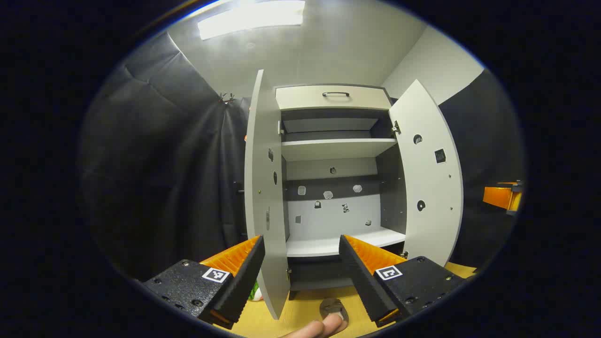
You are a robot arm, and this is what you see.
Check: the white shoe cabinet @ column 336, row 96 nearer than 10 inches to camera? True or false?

False

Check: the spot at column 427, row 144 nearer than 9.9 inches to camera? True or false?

False

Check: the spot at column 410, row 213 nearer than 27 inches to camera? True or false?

True

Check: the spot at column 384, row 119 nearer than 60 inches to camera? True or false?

True

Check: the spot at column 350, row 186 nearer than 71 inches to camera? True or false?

True

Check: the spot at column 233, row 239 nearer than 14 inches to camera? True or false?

False

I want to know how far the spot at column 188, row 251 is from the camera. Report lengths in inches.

17.2 inches

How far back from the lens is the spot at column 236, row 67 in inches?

47.5 inches

